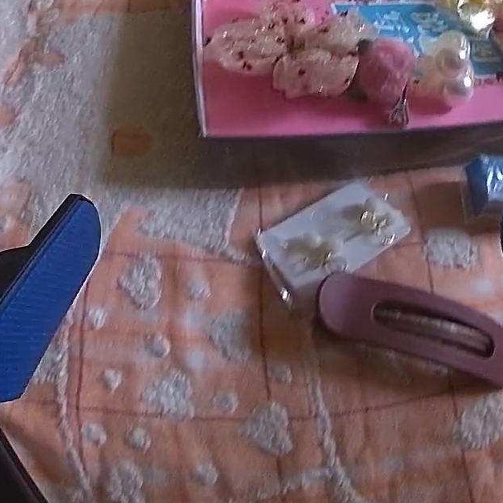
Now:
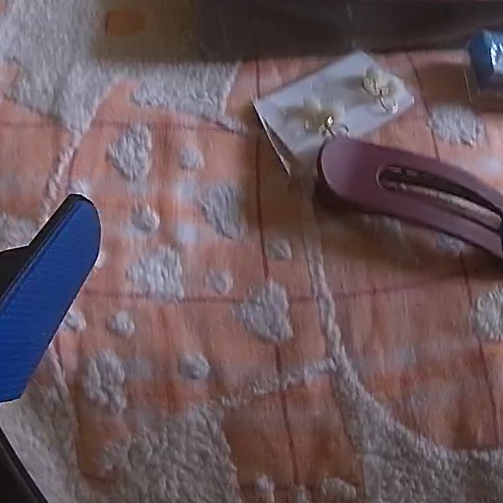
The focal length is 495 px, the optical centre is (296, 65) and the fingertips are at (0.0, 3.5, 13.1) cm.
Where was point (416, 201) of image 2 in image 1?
[408, 335]
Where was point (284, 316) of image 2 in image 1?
[285, 432]
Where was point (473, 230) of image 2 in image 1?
[460, 357]
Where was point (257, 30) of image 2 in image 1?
[259, 154]
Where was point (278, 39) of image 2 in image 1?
[279, 164]
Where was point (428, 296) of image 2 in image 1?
[417, 412]
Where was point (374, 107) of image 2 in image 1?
[371, 239]
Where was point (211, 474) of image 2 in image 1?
out of view
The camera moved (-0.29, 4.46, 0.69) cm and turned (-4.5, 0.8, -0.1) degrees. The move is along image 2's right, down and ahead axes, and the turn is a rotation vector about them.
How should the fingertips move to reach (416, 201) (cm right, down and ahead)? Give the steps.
Same point in image 1: (408, 335)
Lens distortion: too large to triangulate
Depth by eye ≈ 18.3 cm
Right of the camera ≈ 4.7 cm
Down from the camera ≈ 5.3 cm
From the fingertips = (right, down, depth) − fingertips = (4.7, 5.3, 18.3) − (0.0, 3.5, 13.1) = (4.7, 1.8, 5.2) cm
Between the fingers? no
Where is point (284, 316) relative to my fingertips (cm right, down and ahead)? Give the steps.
Same point in image 1: (285, 432)
Lens distortion: too large to triangulate
Depth by eye ≈ 16.4 cm
Right of the camera ≈ -0.4 cm
Down from the camera ≈ 9.2 cm
From the fingertips = (right, down, depth) − fingertips = (-0.4, 9.2, 16.4) − (0.0, 3.5, 13.1) = (-0.4, 5.7, 3.3) cm
Between the fingers? no
